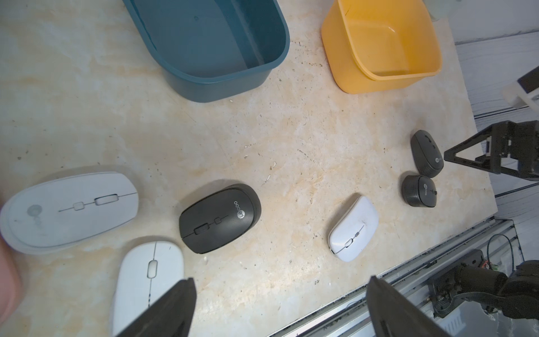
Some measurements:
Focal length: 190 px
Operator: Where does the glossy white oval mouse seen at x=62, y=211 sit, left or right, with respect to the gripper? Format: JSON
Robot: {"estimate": "left"}
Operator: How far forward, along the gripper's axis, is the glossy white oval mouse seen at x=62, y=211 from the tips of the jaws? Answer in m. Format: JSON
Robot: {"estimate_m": 0.071}
